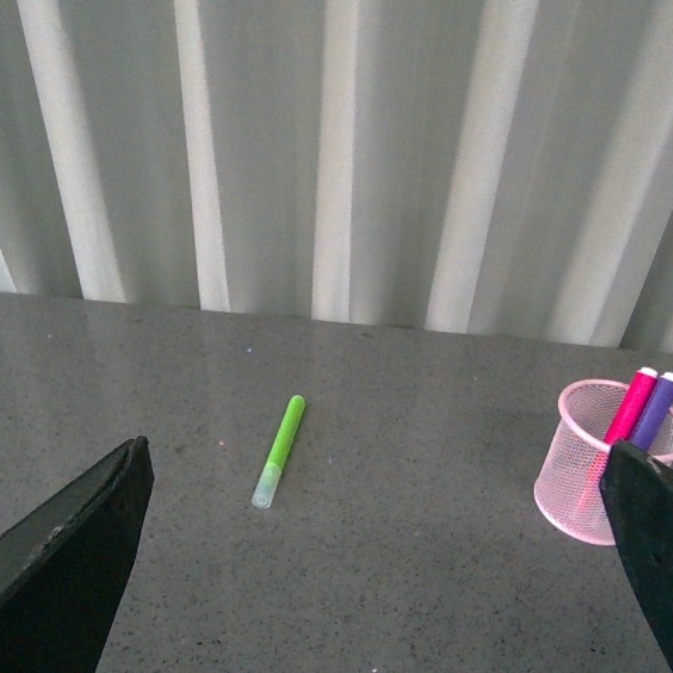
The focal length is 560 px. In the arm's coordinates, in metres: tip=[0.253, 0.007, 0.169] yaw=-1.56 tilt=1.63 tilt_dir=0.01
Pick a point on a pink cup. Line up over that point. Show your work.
Pink cup: pixel (582, 477)
Where the gripper would land: below the image
Error right in the image ≈ 0.190 m
Error up in the image ≈ 0.237 m
Image right, in the arm's axes = (cos(yaw), sin(yaw)) = (cos(-1.56), sin(-1.56)) = (0.011, -1.000)
Image up, in the arm's axes = (-sin(yaw), cos(yaw)) = (1.000, 0.011)
Move = error right · image right + error up · image up = 0.190 · (0.011, -1.000) + 0.237 · (1.000, 0.011) = (0.239, -0.187) m
Target = tip + move = (0.253, 0.007) + (0.239, -0.187) = (0.492, -0.180) m
Distance to move = √(0.239² + (-0.187)²) = 0.303 m
Lined up before moving (within 0.02 m)? 0.303 ≥ 0.02, so no
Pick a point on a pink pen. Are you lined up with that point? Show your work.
Pink pen: pixel (630, 405)
Where the gripper would land: below the image
Error right in the image ≈ 0.223 m
Error up in the image ≈ 0.260 m
Image right, in the arm's axes = (cos(yaw), sin(yaw)) = (cos(-1.56), sin(-1.56)) = (0.011, -1.000)
Image up, in the arm's axes = (-sin(yaw), cos(yaw)) = (1.000, 0.011)
Move = error right · image right + error up · image up = 0.223 · (0.011, -1.000) + 0.260 · (1.000, 0.011) = (0.262, -0.220) m
Target = tip + move = (0.253, 0.007) + (0.262, -0.220) = (0.515, -0.213) m
Distance to move = √(0.262² + (-0.220)²) = 0.342 m
Lined up (within 0.02 m)? 0.342 ≥ 0.02, so no
